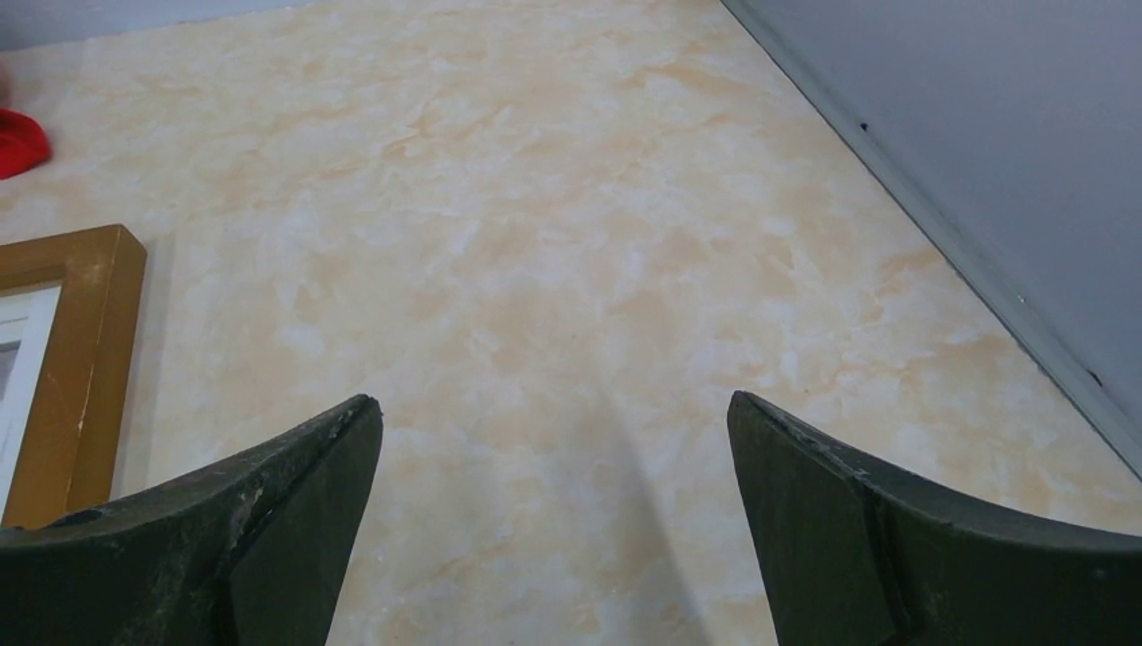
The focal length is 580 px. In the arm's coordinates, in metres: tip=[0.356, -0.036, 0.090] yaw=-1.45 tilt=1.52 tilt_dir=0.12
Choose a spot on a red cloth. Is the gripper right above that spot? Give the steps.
Red cloth: pixel (30, 154)
Where the gripper would land: (565, 512)
Offset right in the image: about -0.293 m
Offset up in the image: about 0.192 m
Image right, in the arm's axes = (cos(yaw), sin(yaw)) = (cos(-1.45), sin(-1.45)) = (0.121, -0.993)
Image up, in the arm's axes = (-sin(yaw), cos(yaw)) = (0.993, 0.121)
Move = offset right * image right + offset up * image up = -0.293 * (0.121, -0.993) + 0.192 * (0.993, 0.121) = (0.155, 0.314) m
New position = tip + move = (0.356, -0.036) + (0.155, 0.314) = (0.511, 0.278) m
Length of the move = sqrt(0.155^2 + 0.314^2) = 0.350 m
Lined up (within 0.02 m)? 0.350 >= 0.02, so no
